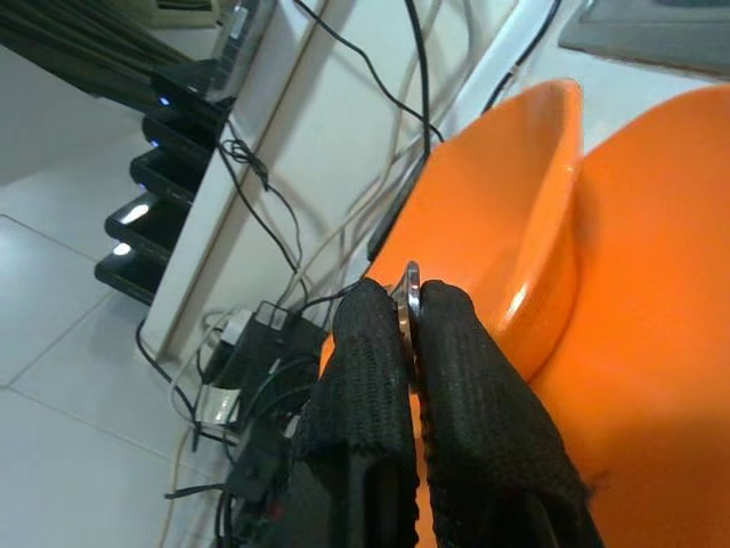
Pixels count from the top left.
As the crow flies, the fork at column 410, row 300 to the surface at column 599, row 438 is 9.5 centimetres.
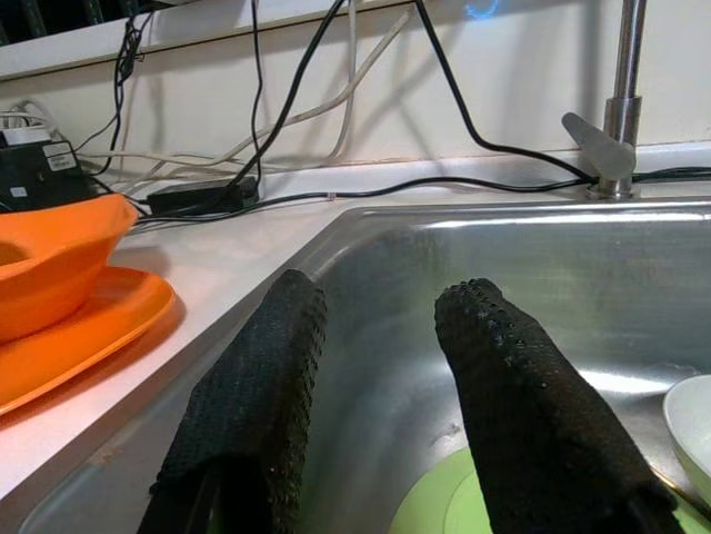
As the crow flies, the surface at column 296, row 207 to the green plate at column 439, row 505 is 35.0 centimetres.
